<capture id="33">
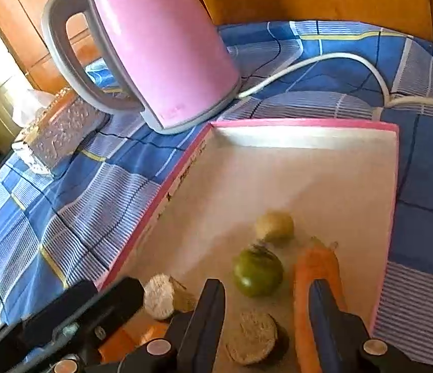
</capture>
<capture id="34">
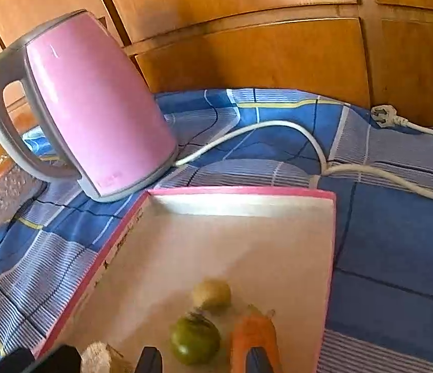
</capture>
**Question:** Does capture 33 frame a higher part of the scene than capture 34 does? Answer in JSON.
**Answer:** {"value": "no"}

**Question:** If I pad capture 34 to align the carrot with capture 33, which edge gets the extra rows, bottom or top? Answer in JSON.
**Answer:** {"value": "bottom"}

